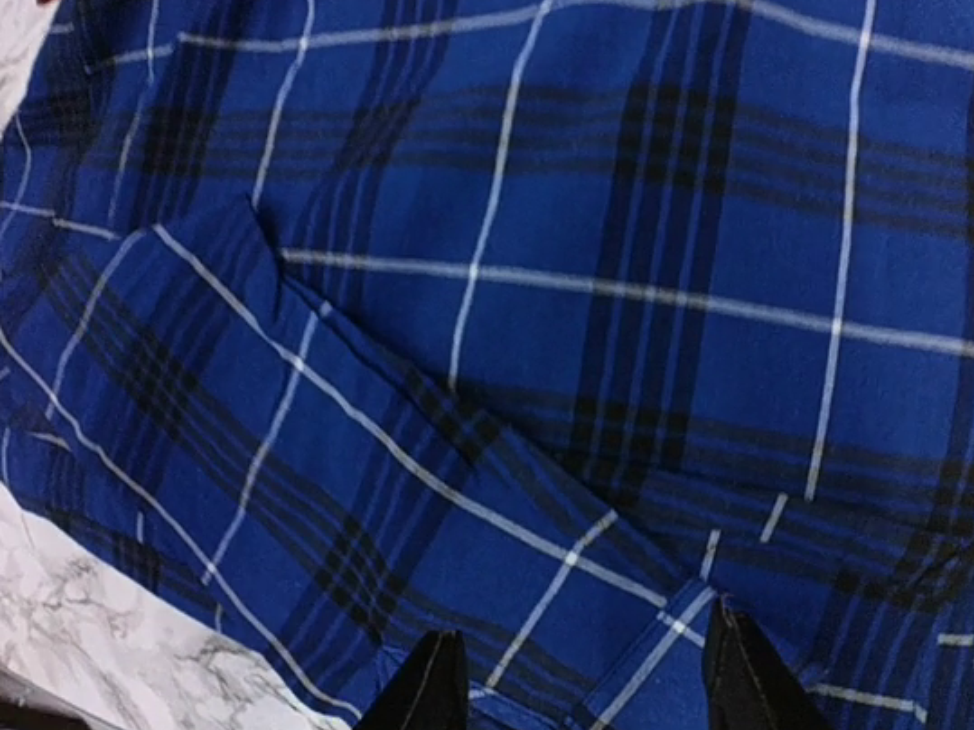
Hey, is the hand aimed at the plaid cloth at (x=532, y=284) to within about 3 cm? True or false?
=> True.
How far ahead of the fingertips is the plaid cloth, measured along the gripper's pointing direction (cm)?
=> Approx. 13.4 cm.
